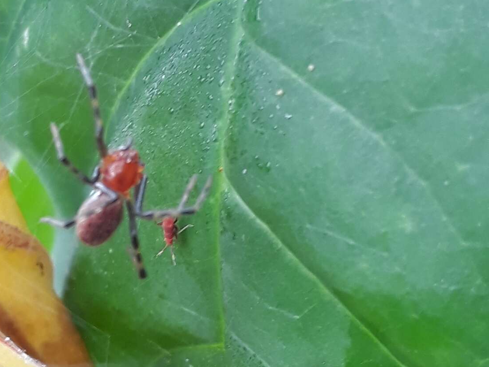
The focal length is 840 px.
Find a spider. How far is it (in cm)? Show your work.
Pixel: (115, 188)
Edges: (77, 54), (146, 274)
Size in the image = sqrt((146 - 77)**2 + (274 - 54)**2) = 231 px
Real size ~ 2.0 cm
Distance = focal length * real size / size in the image = 840 * 2.0 / 231 = 7.3 cm
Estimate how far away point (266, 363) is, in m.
0.064
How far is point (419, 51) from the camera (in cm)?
5.3
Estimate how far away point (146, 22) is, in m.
0.066
